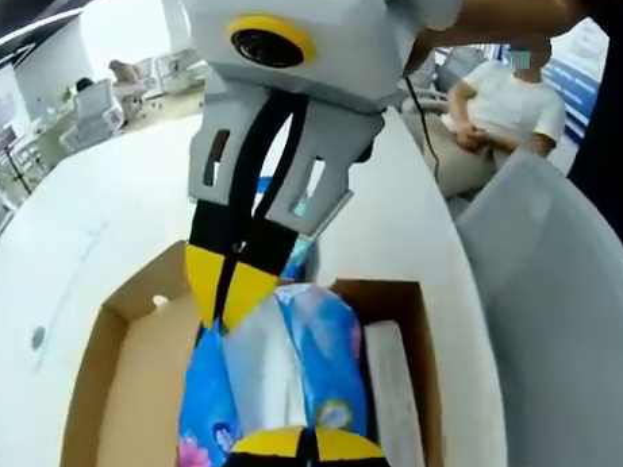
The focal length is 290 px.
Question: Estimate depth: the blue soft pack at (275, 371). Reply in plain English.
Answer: 11.6 cm from the camera.

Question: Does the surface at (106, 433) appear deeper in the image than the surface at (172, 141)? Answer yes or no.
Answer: no

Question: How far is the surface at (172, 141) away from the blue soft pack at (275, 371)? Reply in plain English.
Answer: roughly 67.9 cm

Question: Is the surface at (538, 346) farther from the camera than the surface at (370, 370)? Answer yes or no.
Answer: yes

